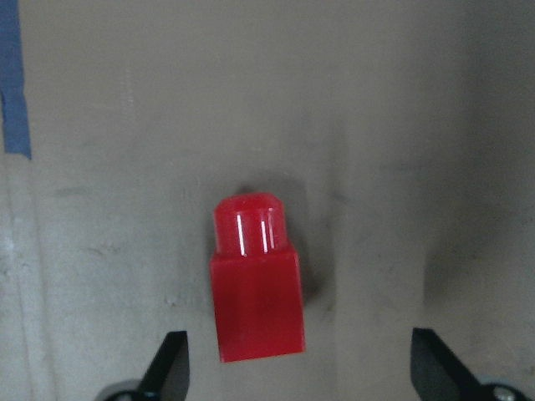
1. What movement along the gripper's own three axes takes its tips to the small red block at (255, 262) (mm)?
Left by 17 mm, up by 39 mm and back by 22 mm
